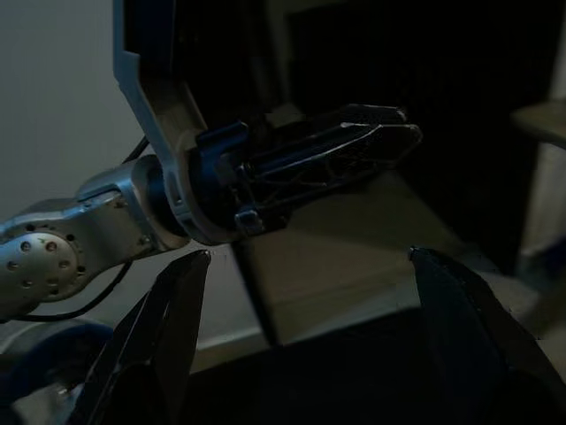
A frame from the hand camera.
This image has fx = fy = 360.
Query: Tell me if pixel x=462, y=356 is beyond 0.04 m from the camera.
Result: Yes
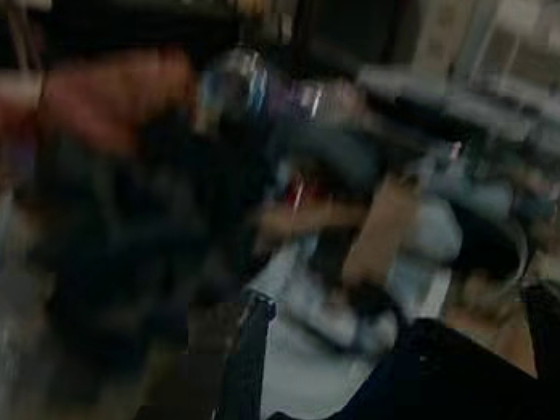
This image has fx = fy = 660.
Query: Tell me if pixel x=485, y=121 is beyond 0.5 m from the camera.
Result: Yes
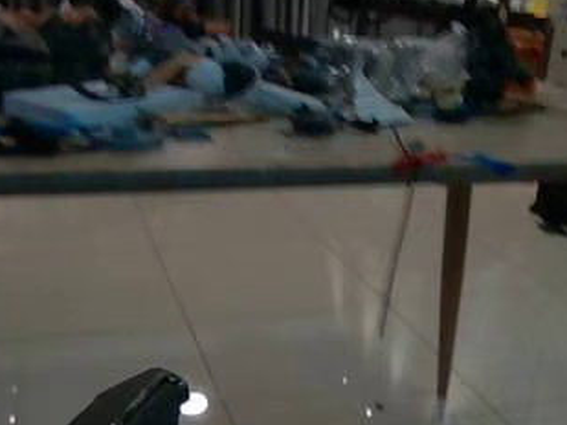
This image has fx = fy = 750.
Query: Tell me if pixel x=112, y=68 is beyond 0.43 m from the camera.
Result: Yes
